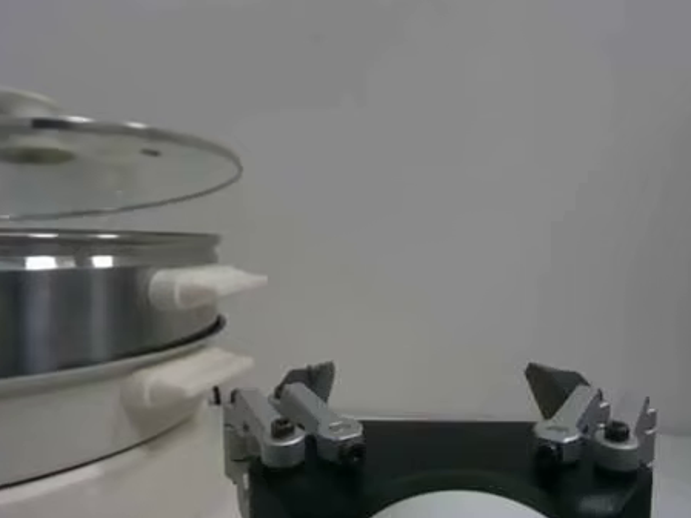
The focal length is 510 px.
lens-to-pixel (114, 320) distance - 0.307 metres.
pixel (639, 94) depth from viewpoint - 0.530 metres.
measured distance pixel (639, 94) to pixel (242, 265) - 0.518 metres.
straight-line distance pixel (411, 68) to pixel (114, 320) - 0.442 metres.
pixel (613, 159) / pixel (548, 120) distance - 0.086 metres.
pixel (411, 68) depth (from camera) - 0.593 metres.
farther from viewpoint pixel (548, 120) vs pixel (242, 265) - Pixel (242, 265).
